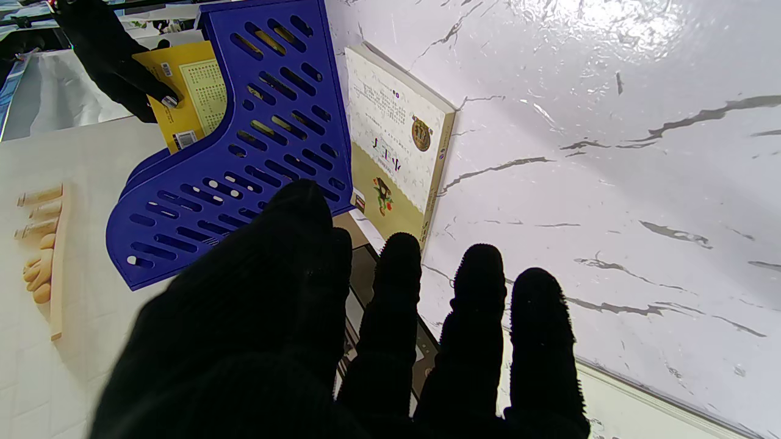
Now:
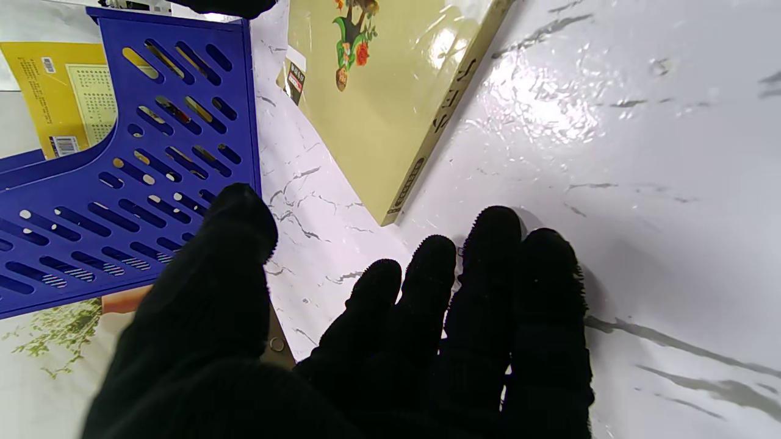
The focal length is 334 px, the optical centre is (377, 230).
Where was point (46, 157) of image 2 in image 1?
[171, 153]
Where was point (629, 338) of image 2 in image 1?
[747, 116]
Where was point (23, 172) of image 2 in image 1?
[172, 155]
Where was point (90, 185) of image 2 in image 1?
[222, 156]
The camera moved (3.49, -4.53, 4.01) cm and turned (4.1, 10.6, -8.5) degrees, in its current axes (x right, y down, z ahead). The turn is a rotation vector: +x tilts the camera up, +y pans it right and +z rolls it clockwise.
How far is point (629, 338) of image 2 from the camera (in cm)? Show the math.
Same point in image 1: (747, 116)
Lens distortion: too large to triangulate
Estimated depth ≈ 9.8 cm
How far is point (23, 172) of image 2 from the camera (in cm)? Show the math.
Same point in image 1: (172, 155)
Lens distortion: too large to triangulate
Estimated depth ≈ 29.4 cm
